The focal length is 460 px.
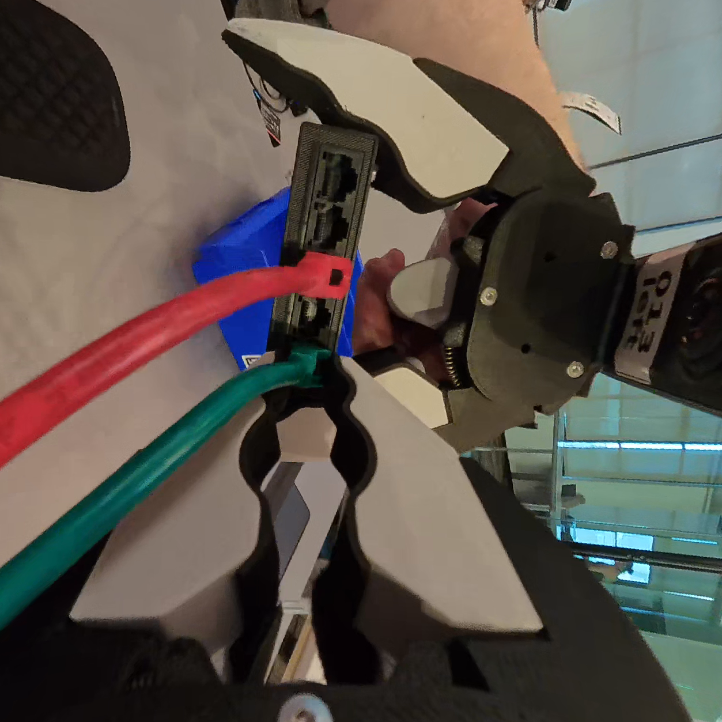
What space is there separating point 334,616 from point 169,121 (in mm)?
491

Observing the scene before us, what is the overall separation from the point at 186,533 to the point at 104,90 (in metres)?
0.443

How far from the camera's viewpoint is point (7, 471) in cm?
29.6

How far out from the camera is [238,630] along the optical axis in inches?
2.68

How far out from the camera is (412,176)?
0.509ft

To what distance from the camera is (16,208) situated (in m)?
0.324

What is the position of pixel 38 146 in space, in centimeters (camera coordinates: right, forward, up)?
(-23.8, 32.8, 15.5)

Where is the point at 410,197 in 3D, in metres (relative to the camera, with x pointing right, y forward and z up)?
(0.014, 0.163, 0.052)

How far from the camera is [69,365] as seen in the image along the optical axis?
0.056m

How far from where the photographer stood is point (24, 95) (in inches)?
12.66

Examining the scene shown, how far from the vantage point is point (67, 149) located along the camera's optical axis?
0.349 metres

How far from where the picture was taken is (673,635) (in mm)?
5080

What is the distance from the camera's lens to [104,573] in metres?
0.062

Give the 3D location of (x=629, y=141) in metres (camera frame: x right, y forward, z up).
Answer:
(2.326, 4.723, 1.898)

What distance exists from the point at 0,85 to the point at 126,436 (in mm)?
272

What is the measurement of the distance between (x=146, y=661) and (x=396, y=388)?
0.121 m
